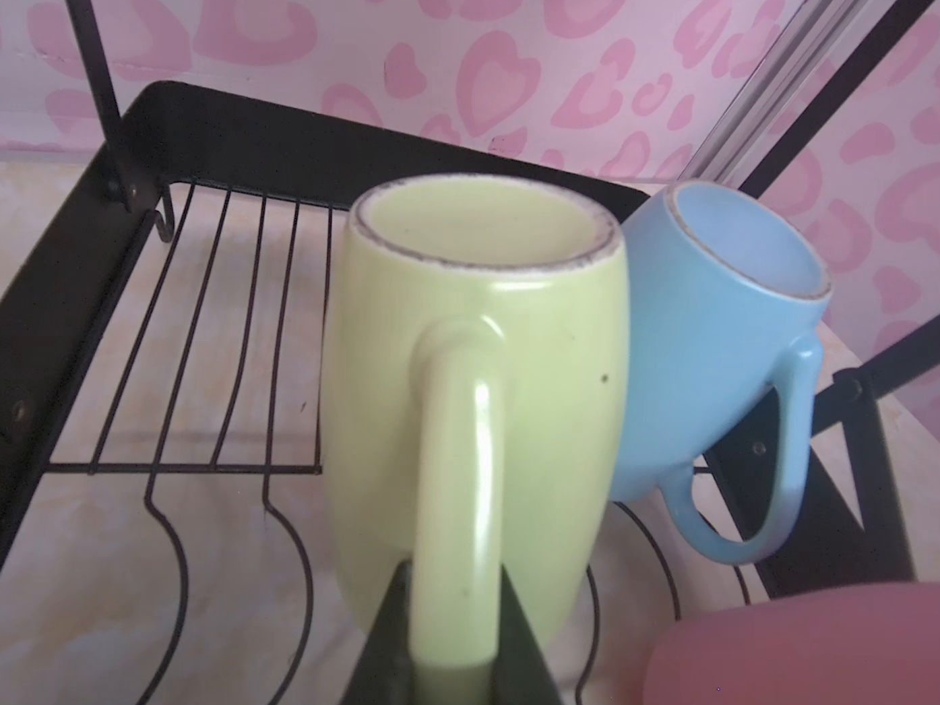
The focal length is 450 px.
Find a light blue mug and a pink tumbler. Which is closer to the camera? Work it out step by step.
Light blue mug: at (731, 286), depth ≈ 13.0 cm
Pink tumbler: at (897, 657), depth ≈ 9.5 cm
Comparison: 9.5 < 13.0
Closer: pink tumbler
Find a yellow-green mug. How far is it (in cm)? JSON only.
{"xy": [480, 311], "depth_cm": 7.7}
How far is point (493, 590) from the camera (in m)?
0.066
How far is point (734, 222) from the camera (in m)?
0.148
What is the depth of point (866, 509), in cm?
16.0
